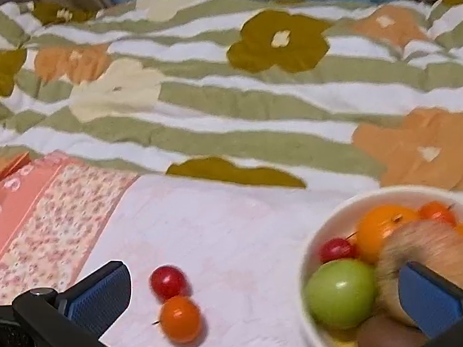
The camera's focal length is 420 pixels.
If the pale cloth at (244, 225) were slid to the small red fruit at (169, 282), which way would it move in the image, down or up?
down
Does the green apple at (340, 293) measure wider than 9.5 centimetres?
no
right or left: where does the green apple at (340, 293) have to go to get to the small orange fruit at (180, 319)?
left
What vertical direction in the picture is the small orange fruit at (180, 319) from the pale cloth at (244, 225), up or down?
down
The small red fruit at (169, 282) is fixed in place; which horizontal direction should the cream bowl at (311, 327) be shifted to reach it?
left
